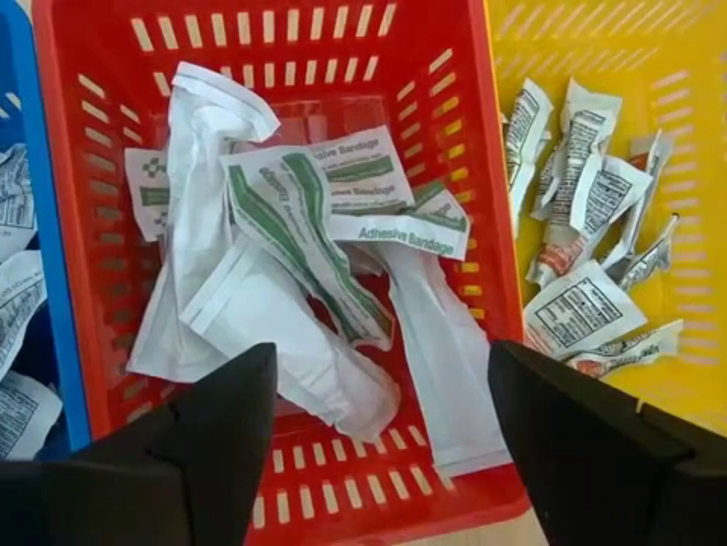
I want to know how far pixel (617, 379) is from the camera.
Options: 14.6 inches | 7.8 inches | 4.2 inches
7.8 inches
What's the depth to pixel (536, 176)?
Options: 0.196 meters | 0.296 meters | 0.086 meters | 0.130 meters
0.196 meters
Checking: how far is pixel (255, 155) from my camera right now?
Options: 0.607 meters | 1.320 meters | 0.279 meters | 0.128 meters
0.128 meters
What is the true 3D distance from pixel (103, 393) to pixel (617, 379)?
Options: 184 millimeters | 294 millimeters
184 millimeters
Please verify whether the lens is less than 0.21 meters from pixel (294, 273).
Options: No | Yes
Yes
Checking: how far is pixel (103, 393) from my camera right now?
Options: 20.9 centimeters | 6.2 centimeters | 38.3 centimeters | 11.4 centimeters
11.4 centimeters
